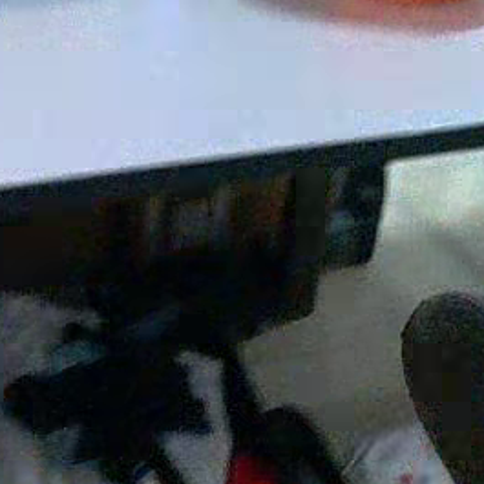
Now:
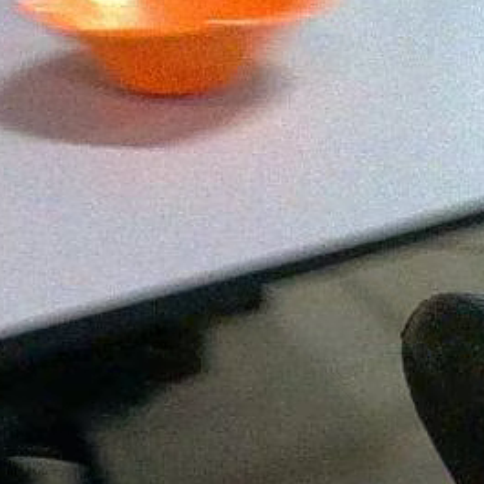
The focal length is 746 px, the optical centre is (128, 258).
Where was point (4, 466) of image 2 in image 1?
[157, 358]
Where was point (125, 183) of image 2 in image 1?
[424, 56]
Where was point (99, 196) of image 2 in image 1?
[406, 62]
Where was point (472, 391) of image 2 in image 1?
on the gripper
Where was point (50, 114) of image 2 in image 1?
[324, 7]
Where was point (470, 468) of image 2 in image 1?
on the gripper
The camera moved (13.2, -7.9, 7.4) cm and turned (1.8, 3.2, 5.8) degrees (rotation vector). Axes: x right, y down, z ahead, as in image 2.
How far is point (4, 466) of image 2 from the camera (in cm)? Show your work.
Match in image 1: (157, 358)
Lens distortion: small
With the camera's turn undone = (157, 358) rotated by (-1.8, -3.2, -5.8) degrees = (127, 380)
Parallax in x = 127 − 4 = 123 px
Pixels from centre = 127 − 128 = -1 px
Depth = (focal length × move right − pixels from centre × move ahead) ÷ parallax = (746 × 13.2 − (-1) × 7.4) ÷ 123 = (9847.2 − (-7.4)) ÷ 123 = 9854.6 ÷ 123 = 80.1 cm
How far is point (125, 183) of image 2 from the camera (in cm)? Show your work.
Match in image 1: (424, 56)
Lens distortion: small
With the camera's turn undone = (424, 56) rotated by (-1.8, -3.2, -5.8) degrees = (355, 59)
Parallax in x = 355 − 125 = 230 px
Pixels from centre = 355 − 128 = 227 px
Depth = (focal length × move right − pixels from centre × move ahead) ÷ parallax = (746 × 13.2 − 227 × 7.4) ÷ 230 = (9847.2 − 1679.8) ÷ 230 = 8167.4 ÷ 230 = 35.5 cm
